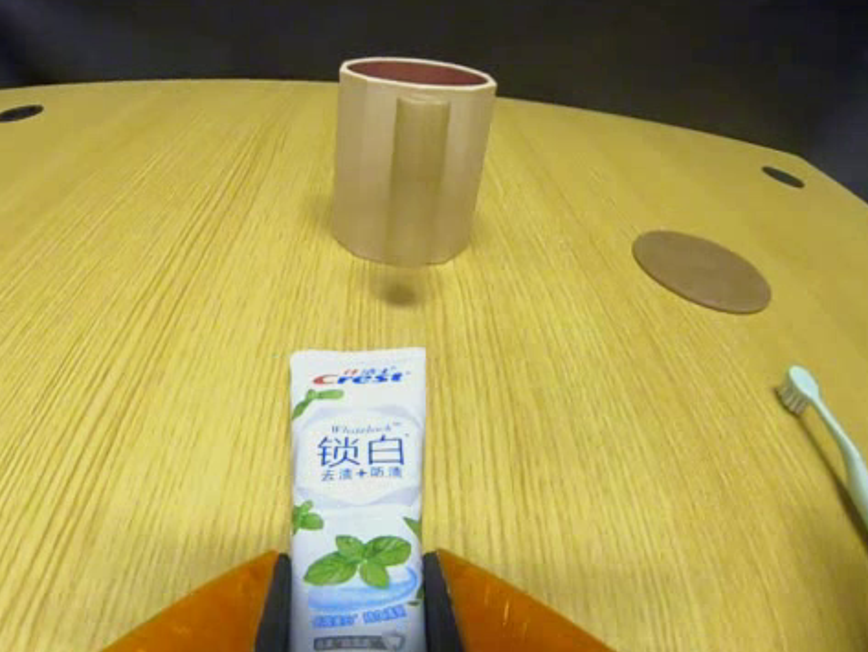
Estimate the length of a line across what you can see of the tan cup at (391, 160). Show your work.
Real size ≈ 6.9 cm
Edges: (334, 154), (484, 172)
Apparent size = √((484 - 334)² + (172 - 154)²) = 151 px
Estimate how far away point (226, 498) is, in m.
0.157
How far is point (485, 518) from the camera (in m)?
0.158
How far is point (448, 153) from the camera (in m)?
0.240
